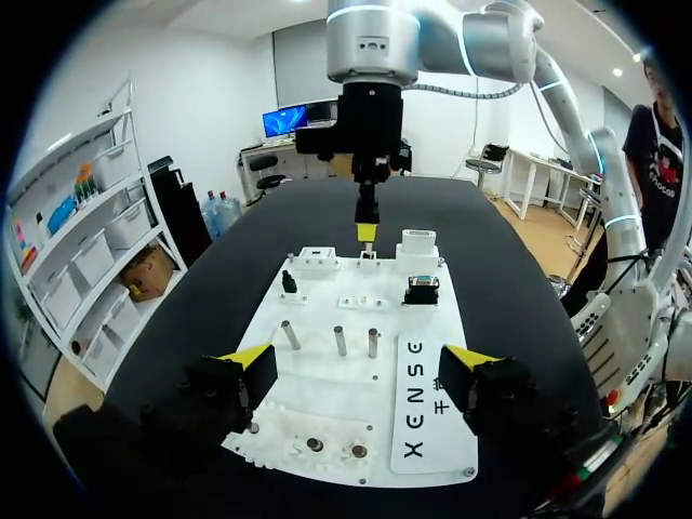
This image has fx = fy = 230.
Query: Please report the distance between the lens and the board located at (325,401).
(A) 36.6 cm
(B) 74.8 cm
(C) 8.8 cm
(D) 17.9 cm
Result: D
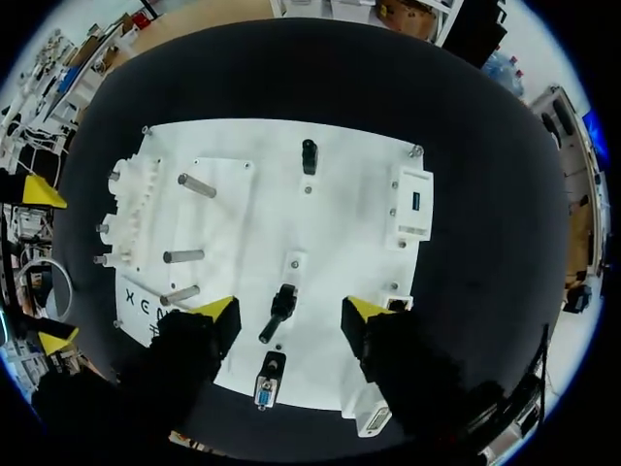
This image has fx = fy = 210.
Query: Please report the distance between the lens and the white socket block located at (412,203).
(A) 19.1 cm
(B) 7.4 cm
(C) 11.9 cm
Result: C
